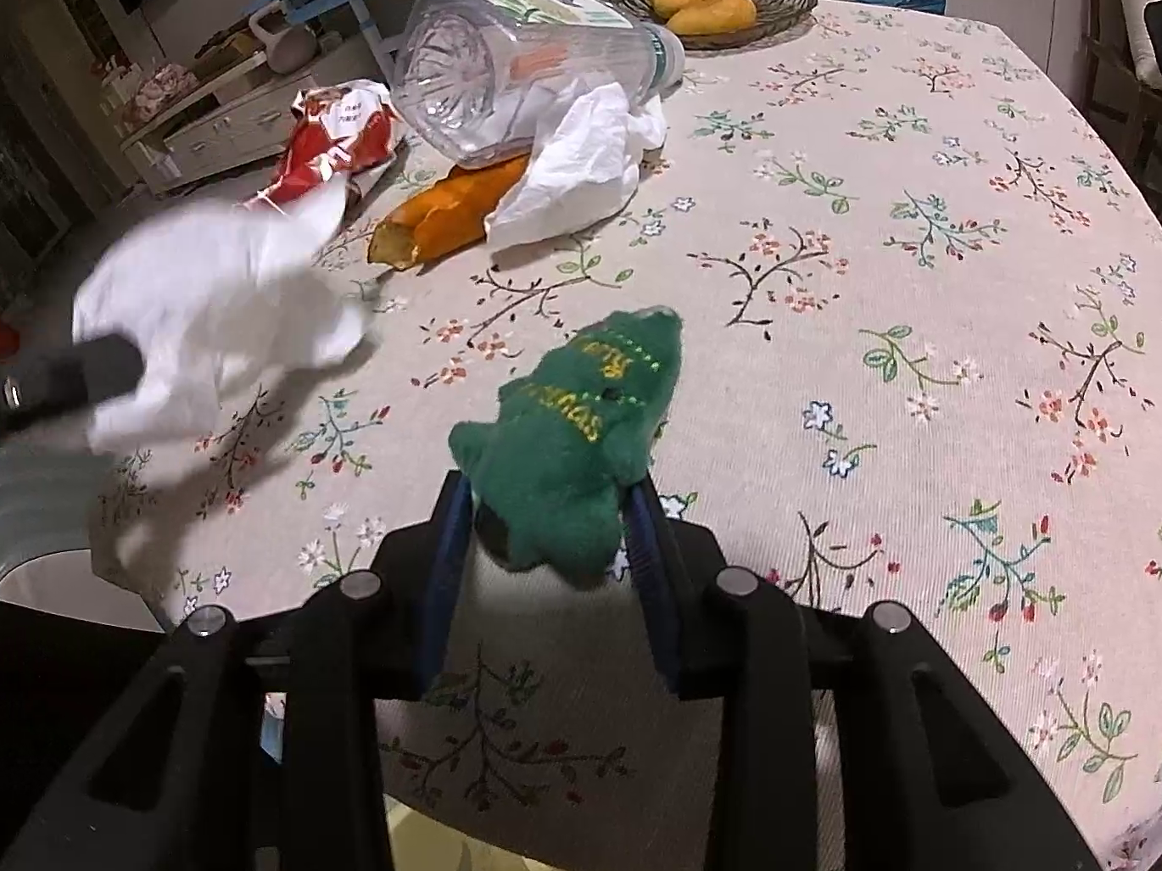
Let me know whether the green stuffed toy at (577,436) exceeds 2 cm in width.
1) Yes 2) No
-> 1)
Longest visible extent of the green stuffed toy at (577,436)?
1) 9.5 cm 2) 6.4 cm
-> 2)
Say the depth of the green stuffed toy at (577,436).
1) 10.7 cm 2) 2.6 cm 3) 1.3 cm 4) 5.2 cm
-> 1)
